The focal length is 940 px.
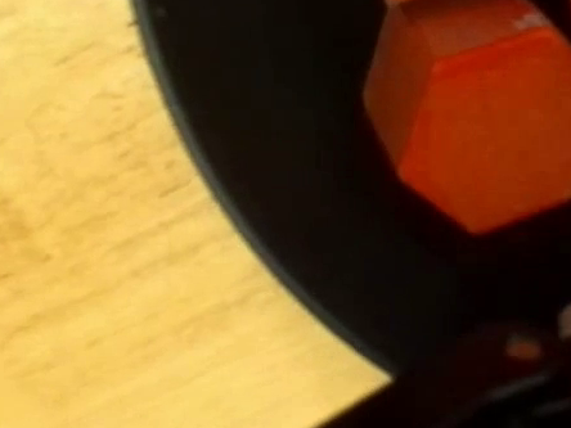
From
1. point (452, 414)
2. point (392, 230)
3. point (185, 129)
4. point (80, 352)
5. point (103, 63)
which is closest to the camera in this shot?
point (452, 414)

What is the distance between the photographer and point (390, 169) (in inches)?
6.75

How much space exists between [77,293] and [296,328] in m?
0.051

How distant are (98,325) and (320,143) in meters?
0.095

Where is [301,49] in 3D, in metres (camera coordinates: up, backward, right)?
(0.028, -0.165, 0.003)

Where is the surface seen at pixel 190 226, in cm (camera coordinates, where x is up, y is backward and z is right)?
(-0.3, -22.2, -2.0)

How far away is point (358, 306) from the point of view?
150 mm

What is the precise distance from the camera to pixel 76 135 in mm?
221

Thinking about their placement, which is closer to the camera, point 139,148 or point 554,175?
point 554,175

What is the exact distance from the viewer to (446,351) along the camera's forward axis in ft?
0.389

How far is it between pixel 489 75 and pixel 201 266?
0.101 meters

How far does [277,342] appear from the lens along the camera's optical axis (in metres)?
0.226

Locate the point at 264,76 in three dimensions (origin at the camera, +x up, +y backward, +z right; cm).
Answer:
(2.2, -15.7, -0.3)

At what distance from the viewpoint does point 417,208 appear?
17.0cm

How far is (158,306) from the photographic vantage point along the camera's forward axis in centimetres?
23.0

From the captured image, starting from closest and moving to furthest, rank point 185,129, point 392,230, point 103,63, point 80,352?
point 185,129
point 392,230
point 103,63
point 80,352

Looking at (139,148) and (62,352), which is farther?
(62,352)

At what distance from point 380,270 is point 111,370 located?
0.102 metres

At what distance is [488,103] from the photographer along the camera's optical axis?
14.5 centimetres

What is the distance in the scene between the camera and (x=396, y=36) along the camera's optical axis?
15.4cm

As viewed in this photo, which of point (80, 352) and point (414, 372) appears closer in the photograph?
point (414, 372)

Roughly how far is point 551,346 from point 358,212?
0.176 feet
